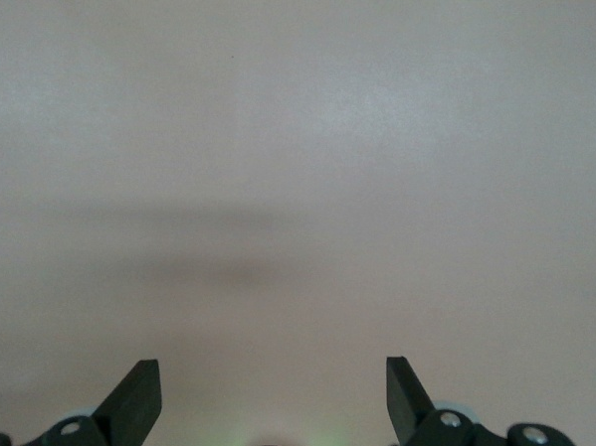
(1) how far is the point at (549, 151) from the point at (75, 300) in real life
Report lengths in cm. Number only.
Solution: 79.8
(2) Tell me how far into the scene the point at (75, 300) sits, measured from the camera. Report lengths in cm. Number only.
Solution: 64.4
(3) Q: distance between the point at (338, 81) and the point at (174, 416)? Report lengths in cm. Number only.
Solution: 63.3
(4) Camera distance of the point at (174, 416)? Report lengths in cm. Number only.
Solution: 68.3
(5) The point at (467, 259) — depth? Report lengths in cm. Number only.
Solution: 61.6
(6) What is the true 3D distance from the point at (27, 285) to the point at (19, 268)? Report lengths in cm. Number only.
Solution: 3.1
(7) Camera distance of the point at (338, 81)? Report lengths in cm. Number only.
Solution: 57.0
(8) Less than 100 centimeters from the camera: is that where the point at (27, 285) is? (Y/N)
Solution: Y
